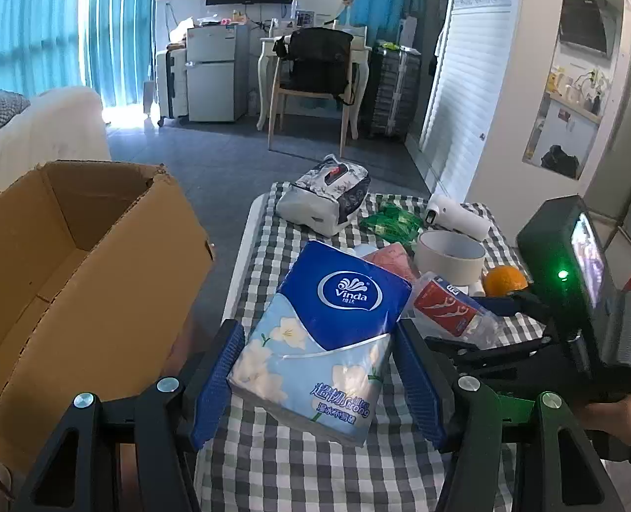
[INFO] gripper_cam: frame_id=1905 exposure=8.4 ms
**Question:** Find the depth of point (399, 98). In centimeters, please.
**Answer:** 189.0 centimeters.

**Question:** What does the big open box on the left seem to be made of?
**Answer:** Brown cardboard

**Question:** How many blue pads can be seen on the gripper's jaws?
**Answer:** There are two blue pads, one on each jaw.

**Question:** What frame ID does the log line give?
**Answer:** 1905

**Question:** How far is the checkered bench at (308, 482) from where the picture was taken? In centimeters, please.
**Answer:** 16.4 centimeters.

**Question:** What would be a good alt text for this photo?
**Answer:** A gripper holds a blue Vinda pack above a checkered cloth with assorted household items on it.

